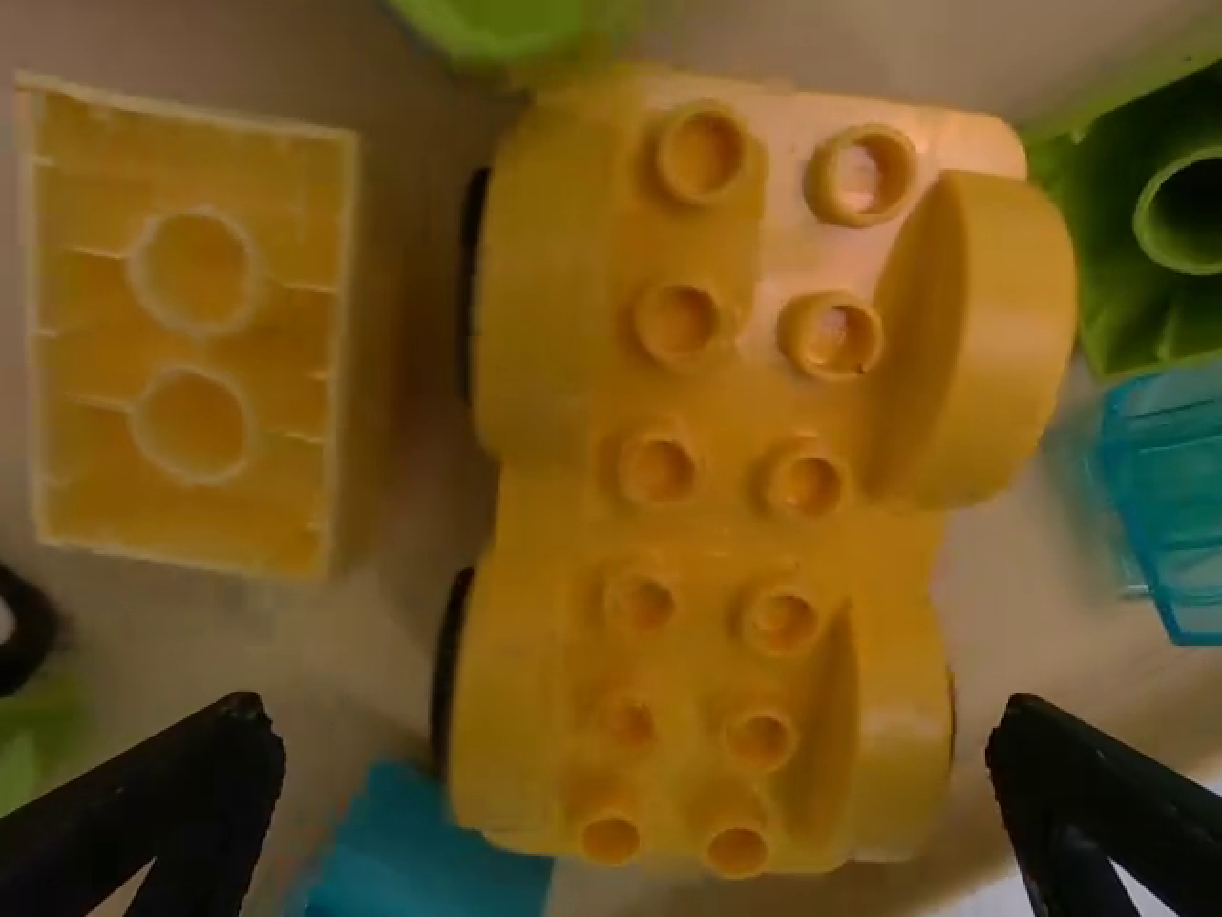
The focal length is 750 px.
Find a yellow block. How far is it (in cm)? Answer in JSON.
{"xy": [277, 323], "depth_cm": 7.8}
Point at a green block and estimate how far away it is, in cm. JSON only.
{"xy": [1146, 285], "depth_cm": 9.0}
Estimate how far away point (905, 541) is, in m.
0.086
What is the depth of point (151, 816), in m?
0.071
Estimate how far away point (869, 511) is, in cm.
8.4
